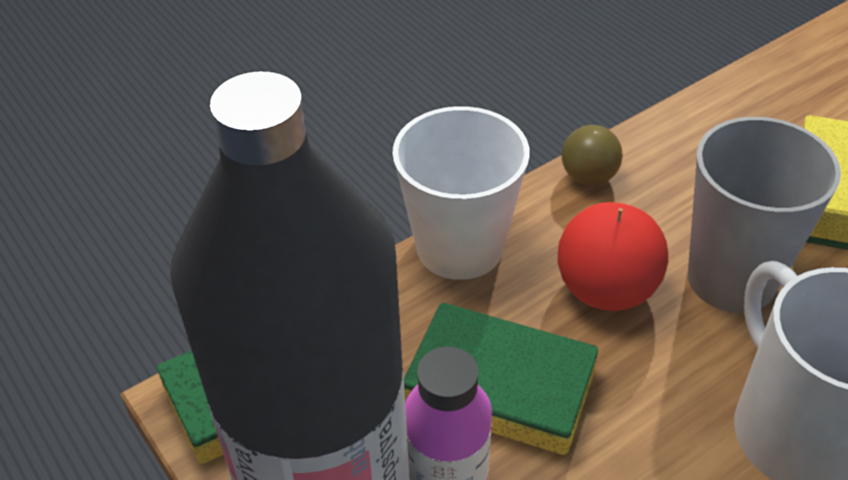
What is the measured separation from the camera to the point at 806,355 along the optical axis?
24.16 inches

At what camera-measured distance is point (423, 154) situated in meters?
0.69

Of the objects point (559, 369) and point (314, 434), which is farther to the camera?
point (559, 369)

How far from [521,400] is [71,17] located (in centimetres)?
186.5

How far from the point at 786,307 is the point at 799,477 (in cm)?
9.6

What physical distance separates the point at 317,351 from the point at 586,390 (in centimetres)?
27.9

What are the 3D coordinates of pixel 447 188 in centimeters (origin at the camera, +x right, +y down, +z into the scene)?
(1.7, -3.6, 71.3)

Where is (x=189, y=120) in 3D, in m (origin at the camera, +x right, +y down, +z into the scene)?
(-0.447, -0.228, 1.934)

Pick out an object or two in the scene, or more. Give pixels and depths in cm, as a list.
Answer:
- cup [460,168]: 70.4 cm
- sponge [517,373]: 60.9 cm

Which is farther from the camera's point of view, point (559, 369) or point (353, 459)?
point (559, 369)

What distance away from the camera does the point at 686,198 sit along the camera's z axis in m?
0.74

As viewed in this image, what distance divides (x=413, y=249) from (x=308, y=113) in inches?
50.07

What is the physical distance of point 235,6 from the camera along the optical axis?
2190 millimetres

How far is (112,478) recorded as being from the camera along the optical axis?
1413mm

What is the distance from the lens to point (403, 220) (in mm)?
1743

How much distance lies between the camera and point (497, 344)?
624 millimetres

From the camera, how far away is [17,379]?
60.26 inches

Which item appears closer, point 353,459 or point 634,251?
point 353,459
